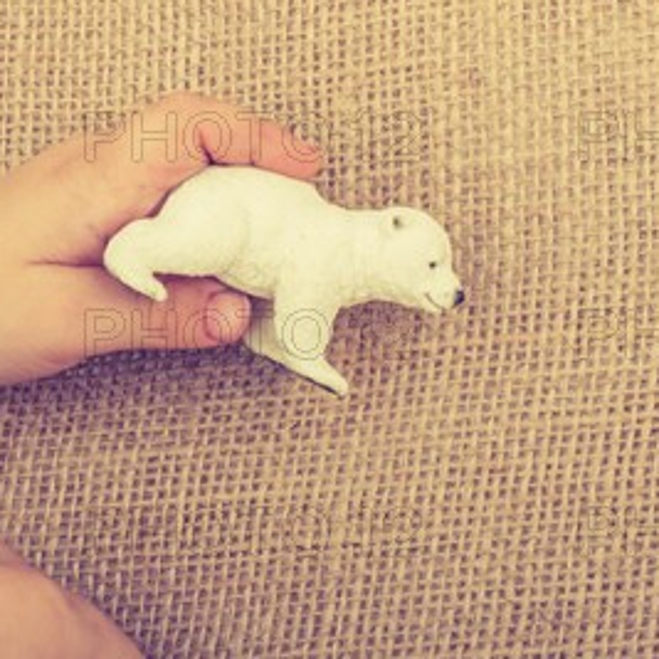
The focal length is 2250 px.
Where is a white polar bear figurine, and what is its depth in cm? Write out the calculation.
Position in the image: (287, 257)
Endpoints: (117, 233), (462, 287)
Apparent span = sqrt((462 - 117)^2 + (287 - 233)^2) = 349 px
Physical span ≈ 5.6 cm
Depth = focal length * physical span / apparent span = 2250 * 5.6 / 349 = 36.1 cm
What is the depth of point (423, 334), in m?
0.391
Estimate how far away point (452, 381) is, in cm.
38.9
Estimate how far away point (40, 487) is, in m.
0.395
